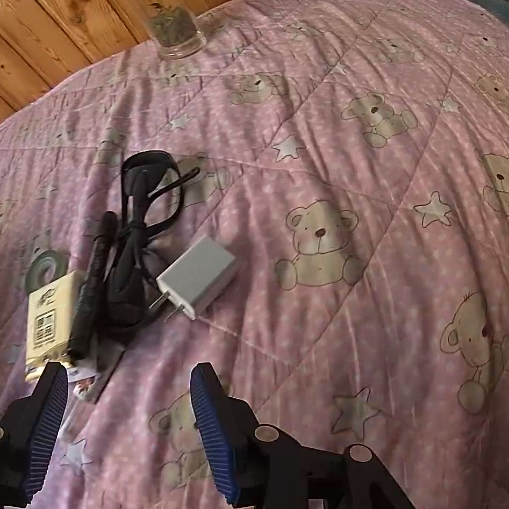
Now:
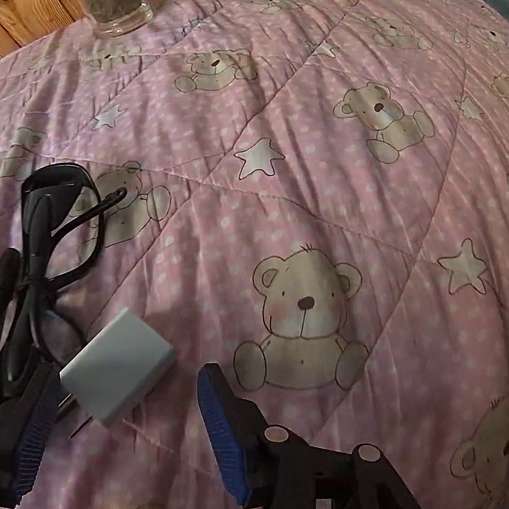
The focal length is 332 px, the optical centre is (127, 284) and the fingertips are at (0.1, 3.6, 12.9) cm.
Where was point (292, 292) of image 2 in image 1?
[311, 226]
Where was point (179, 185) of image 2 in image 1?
[235, 167]
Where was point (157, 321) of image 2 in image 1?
[223, 250]
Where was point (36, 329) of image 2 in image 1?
[139, 256]
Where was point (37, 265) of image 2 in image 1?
[139, 215]
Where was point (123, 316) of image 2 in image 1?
[202, 239]
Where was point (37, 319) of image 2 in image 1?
[139, 249]
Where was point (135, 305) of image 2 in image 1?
[208, 241]
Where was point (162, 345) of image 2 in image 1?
[229, 257]
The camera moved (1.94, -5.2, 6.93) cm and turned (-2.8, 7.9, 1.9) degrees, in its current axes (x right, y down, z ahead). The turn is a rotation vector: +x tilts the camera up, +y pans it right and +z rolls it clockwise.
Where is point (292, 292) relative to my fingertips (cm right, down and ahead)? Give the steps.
In image 1: (311, 226)
Lens distortion: too large to triangulate
Depth by eye ≈ 12.7 cm
Right of the camera ≈ 6.9 cm
Down from the camera ≈ 0.3 cm
From the fingertips = (right, down, depth) - fingertips = (6.9, 0.3, 12.7) - (0.1, 3.6, 12.9) = (6.8, -3.3, -0.2) cm
Between the fingers? no
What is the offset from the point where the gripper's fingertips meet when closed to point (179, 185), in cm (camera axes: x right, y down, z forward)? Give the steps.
In image 1: (235, 167)
Lens distortion: too large to triangulate
Depth by eye ≈ 17.2 cm
Right of the camera ≈ 2.8 cm
Down from the camera ≈ -5.4 cm
From the fingertips = (right, down, depth) - fingertips = (2.8, -5.4, 17.2) - (0.1, 3.6, 12.9) = (2.7, -9.0, 4.3) cm
Between the fingers? no
